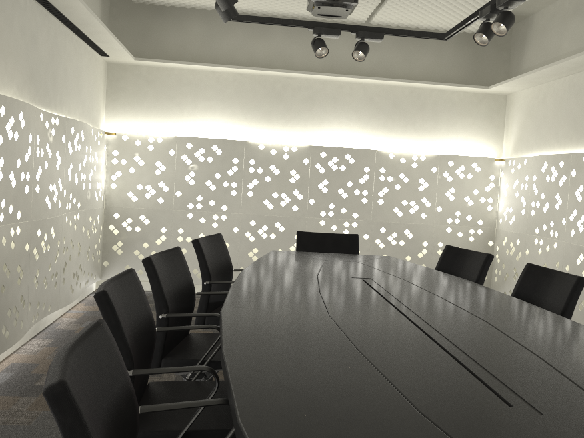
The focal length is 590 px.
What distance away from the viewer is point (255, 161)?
529cm

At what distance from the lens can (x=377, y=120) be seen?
549cm

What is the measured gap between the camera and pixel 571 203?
4.25 metres

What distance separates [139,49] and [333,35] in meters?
2.25

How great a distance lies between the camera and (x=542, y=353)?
159 centimetres

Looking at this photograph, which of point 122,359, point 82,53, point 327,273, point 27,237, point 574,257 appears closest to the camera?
point 122,359

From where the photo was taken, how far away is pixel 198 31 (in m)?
5.30

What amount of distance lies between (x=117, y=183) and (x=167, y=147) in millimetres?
540

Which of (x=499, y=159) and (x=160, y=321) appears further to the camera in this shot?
(x=499, y=159)

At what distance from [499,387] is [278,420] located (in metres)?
0.55

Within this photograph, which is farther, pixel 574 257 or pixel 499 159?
pixel 499 159

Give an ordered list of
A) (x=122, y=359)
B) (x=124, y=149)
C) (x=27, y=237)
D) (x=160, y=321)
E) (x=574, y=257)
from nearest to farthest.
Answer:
(x=122, y=359) < (x=160, y=321) < (x=27, y=237) < (x=574, y=257) < (x=124, y=149)

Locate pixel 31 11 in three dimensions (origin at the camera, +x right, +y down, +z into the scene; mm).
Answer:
(-1489, -1186, 3396)

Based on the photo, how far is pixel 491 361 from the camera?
150 centimetres

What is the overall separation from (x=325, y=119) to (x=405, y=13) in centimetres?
117

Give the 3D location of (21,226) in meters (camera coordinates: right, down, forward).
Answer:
(-1.50, 0.04, 3.32)

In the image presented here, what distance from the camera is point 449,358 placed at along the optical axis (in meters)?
1.50

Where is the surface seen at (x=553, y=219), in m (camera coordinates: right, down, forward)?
(2.01, 0.01, 4.51)

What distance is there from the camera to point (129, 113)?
17.4 feet

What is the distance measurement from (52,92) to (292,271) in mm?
2160

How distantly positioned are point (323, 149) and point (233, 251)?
1222 mm

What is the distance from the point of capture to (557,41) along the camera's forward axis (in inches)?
185

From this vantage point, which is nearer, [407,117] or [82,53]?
[82,53]
